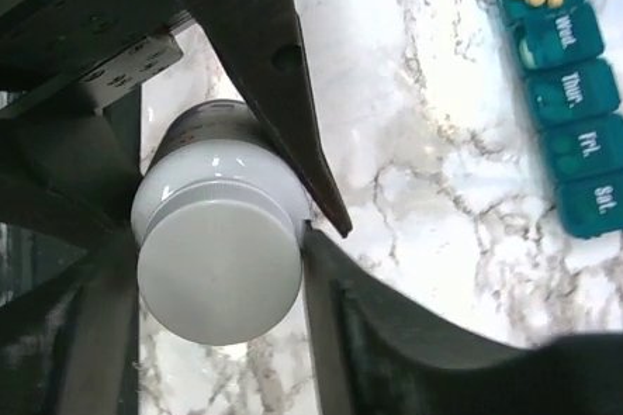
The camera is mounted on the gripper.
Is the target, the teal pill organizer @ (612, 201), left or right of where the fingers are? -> right
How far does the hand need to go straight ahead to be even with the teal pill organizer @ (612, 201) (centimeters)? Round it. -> 8
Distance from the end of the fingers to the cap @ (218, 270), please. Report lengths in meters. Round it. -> 0.02
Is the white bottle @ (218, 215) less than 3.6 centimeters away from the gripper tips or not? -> Yes.
